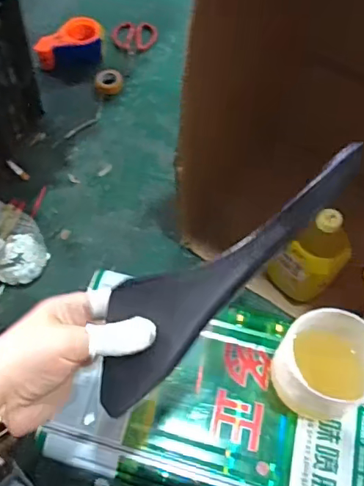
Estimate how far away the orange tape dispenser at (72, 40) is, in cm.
116.0
